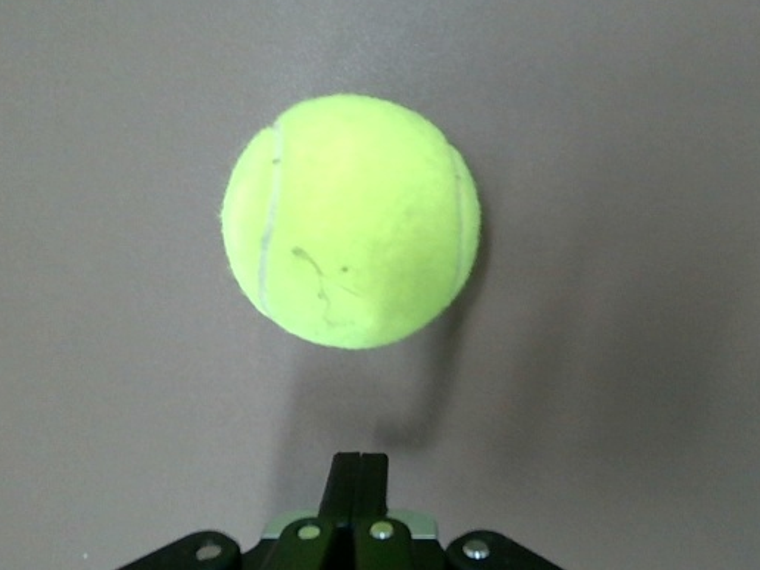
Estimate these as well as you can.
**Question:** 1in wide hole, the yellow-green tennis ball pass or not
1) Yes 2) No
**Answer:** 2) No

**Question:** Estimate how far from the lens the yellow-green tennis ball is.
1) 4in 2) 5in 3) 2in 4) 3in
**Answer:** 2) 5in

